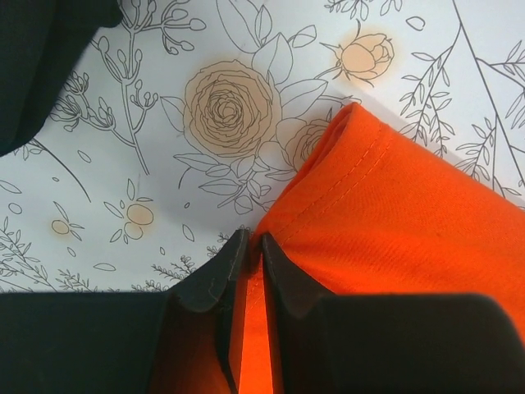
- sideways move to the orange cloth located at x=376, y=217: 0.051 m to the right
